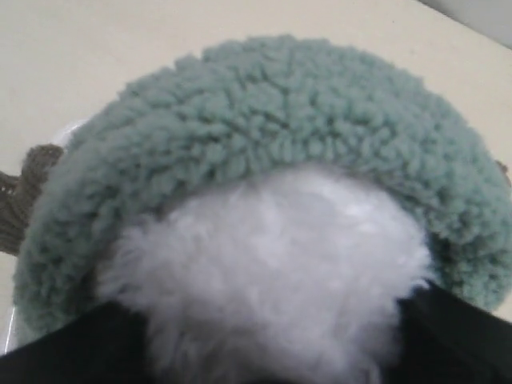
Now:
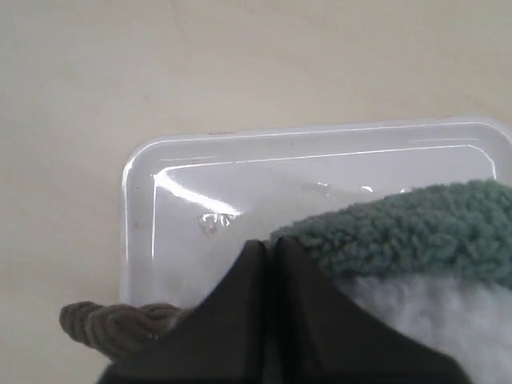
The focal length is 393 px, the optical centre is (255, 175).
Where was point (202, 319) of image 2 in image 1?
on the gripper
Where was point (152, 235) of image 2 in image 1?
hidden
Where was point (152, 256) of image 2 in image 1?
hidden
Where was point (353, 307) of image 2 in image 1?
on the gripper
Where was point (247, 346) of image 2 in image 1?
on the gripper
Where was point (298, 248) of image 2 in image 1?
on the gripper
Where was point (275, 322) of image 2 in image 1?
on the gripper
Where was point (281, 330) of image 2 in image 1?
on the gripper
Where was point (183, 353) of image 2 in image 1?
on the gripper
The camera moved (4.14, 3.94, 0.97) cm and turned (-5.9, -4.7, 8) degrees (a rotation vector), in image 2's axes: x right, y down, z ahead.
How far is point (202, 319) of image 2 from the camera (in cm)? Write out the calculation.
Match in image 1: it moves with the camera, so can't triangulate
Estimated depth: about 7.3 cm
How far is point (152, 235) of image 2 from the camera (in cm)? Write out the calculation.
Match in image 1: hidden, so can't triangulate
Estimated depth: about 25.9 cm
